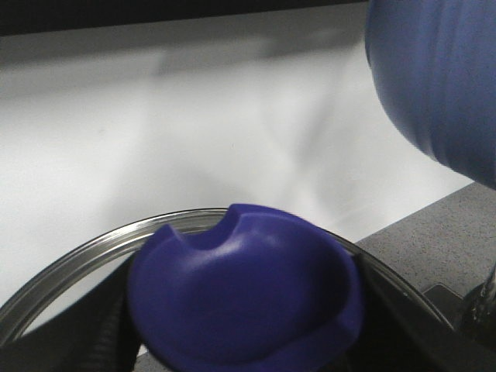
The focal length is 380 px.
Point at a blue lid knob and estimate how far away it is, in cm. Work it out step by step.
Position in the image: (253, 294)
Edge pixels: (128, 288), (359, 288)
Size in pixels = 359 - 128 = 231 px
True size ≈ 5.7 cm
Distance = focal length × true size / size in pixels = 380 × 5.7 / 231 = 9.4 cm
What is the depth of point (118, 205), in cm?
28.8
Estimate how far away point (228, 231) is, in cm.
11.1
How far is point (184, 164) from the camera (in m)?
0.305
